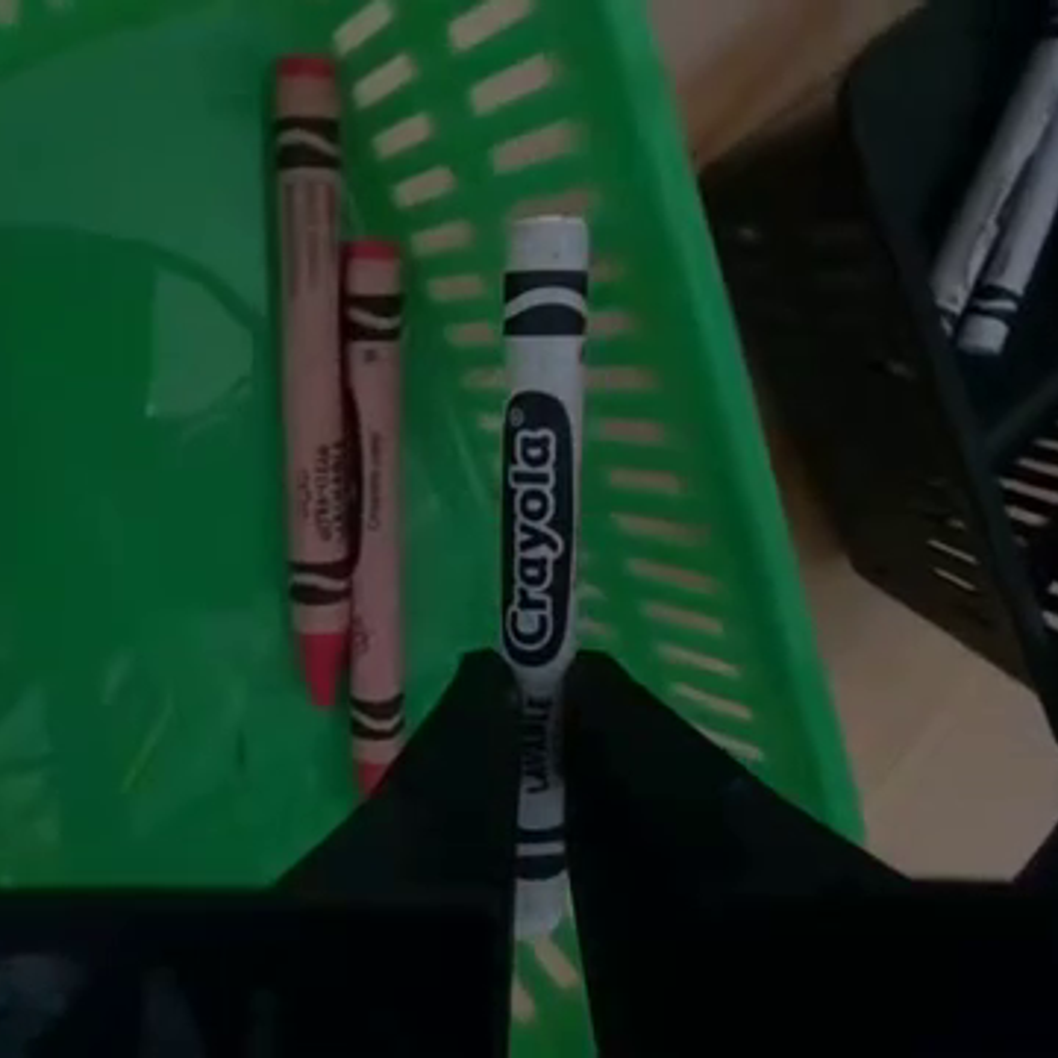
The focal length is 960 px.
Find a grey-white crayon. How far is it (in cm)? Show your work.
Location: (548, 245)
Edges: (539, 933), (546, 219)
Size in the image = √((546 − 539)² + (933 − 219)²) = 714 px
Physical size ≈ 7.1 cm
Distance = focal length × physical size ÷ size in the image = 960 × 7.1 ÷ 714 = 9.5 cm
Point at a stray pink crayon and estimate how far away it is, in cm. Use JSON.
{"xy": [307, 145], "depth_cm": 12.8}
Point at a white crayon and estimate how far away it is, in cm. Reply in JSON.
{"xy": [1018, 133], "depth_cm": 17.8}
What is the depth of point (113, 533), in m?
0.136
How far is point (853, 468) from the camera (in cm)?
16.1
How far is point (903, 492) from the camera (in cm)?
14.8
